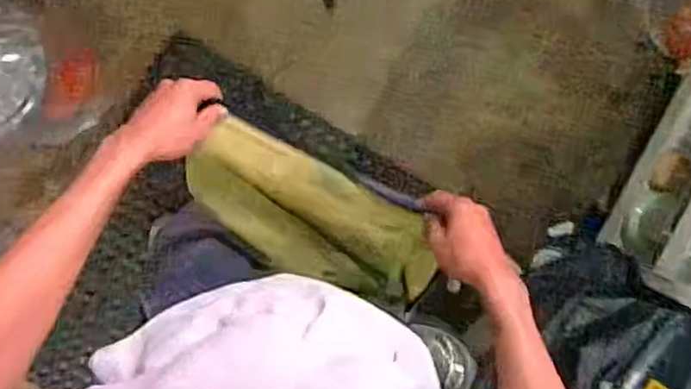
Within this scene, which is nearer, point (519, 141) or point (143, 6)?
point (143, 6)

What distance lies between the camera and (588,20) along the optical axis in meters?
1.703

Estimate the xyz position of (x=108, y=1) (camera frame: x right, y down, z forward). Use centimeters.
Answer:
(-51.9, -42.1, 144.2)

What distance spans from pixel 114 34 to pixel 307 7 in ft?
1.485

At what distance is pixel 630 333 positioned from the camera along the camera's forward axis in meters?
1.195

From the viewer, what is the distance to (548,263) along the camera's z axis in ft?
4.824

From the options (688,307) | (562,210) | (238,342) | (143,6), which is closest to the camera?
(238,342)

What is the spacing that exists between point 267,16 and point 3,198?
2.468 ft

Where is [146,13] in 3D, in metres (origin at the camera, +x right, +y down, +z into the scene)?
(-0.463, -0.419, 1.534)

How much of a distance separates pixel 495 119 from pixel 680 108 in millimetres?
411

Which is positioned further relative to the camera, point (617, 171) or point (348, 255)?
point (617, 171)

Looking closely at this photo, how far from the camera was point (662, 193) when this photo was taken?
5.040ft

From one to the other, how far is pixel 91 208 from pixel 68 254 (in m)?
0.048

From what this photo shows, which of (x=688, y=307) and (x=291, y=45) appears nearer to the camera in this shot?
(x=688, y=307)

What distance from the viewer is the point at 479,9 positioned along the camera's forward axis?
1.685m

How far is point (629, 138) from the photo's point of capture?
63.90 inches

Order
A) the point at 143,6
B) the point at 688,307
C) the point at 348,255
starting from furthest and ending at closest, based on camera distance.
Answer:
the point at 143,6
the point at 688,307
the point at 348,255

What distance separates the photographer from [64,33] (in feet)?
4.513

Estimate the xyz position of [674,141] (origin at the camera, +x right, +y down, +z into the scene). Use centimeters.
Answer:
(74.2, -12.1, 155.4)

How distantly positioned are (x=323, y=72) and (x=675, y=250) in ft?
2.858

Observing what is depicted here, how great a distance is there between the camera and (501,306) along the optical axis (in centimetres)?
68.5

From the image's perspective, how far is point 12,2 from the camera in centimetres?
125.6

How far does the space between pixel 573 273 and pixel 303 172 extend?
2.609 feet
